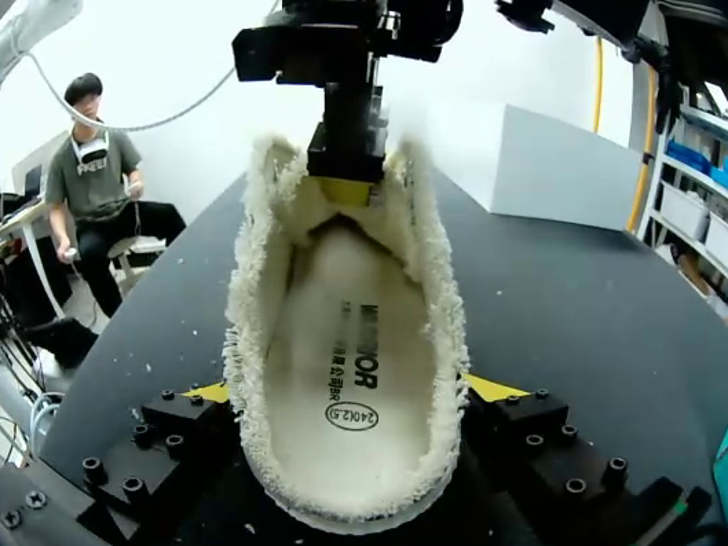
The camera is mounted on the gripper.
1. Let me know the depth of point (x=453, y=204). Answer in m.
Roughly 0.365 meters from the viewpoint.
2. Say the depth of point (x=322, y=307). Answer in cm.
12.9 centimeters from the camera.
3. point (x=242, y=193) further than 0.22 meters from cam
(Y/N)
Y.
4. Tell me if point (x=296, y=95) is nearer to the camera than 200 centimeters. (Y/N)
Y.
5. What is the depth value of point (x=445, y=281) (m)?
Roughly 0.093 meters from the viewpoint.
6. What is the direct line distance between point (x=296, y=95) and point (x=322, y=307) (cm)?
It's about 147.4 centimeters.
